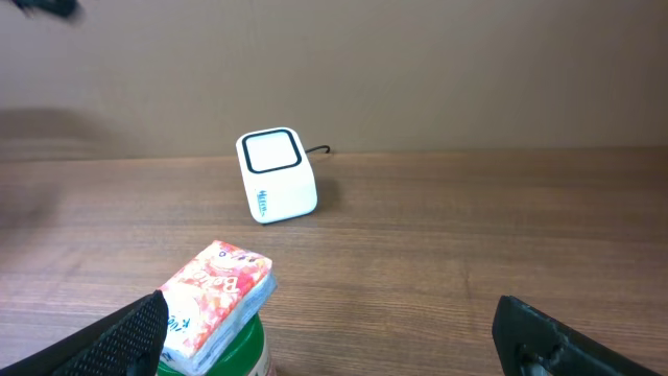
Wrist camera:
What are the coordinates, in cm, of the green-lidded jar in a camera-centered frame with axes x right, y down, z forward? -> (-4.9, 9.9, 19.2)
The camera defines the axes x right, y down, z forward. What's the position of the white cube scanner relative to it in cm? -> (-6.8, -1.8, 43.2)
